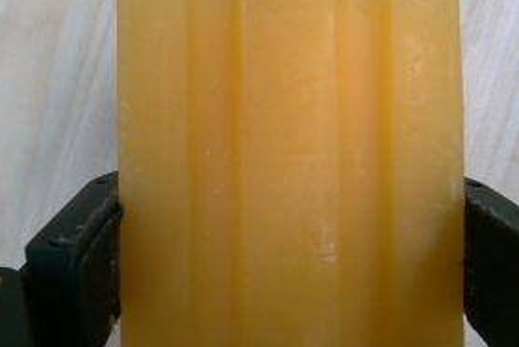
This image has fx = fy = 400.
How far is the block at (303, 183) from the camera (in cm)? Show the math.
Real size ≈ 6.7 cm
Edges: (119, 183), (462, 183)
Apparent size = 462 - 119 = 343 px
Depth = focal length · real size / apparent size = 400 · 6.7 / 343 = 7.8 cm
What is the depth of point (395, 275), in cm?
7.8
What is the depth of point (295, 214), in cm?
7.6
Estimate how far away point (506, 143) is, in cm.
13.0
